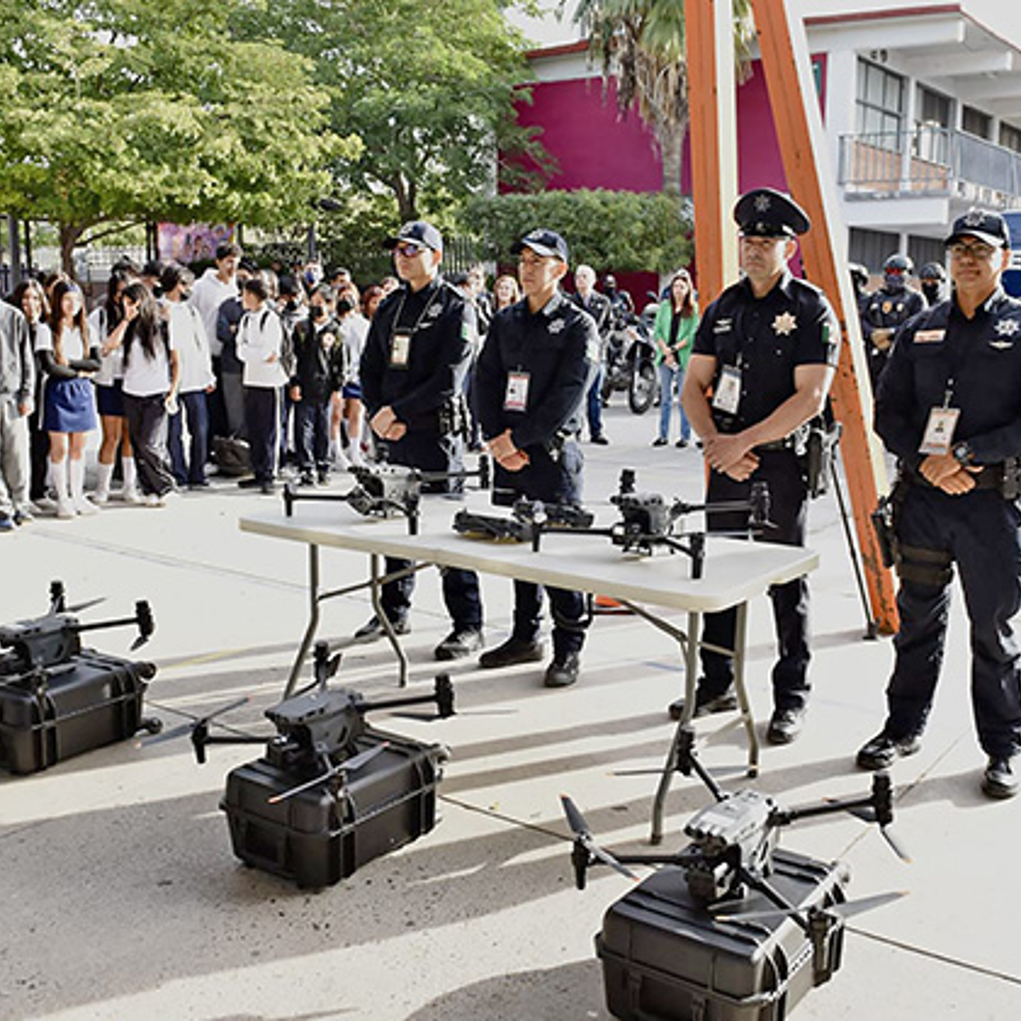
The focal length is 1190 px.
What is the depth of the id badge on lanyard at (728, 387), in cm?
459.8
